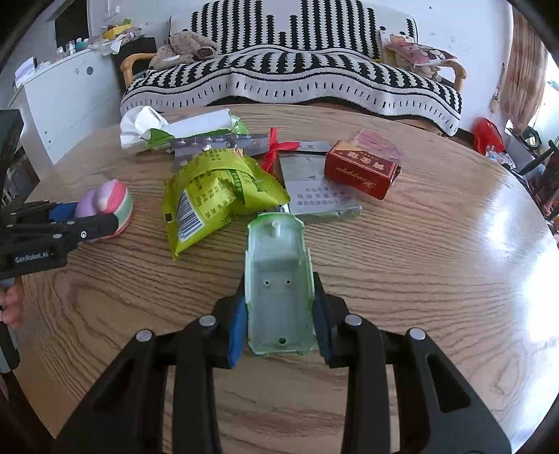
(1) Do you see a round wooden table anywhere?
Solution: Yep
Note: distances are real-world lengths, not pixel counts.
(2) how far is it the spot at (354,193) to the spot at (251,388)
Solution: 6 inches
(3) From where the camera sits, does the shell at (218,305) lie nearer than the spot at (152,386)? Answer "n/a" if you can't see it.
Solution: n/a
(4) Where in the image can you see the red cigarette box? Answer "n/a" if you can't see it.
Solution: (362,169)
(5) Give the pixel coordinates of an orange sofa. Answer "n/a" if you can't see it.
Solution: n/a
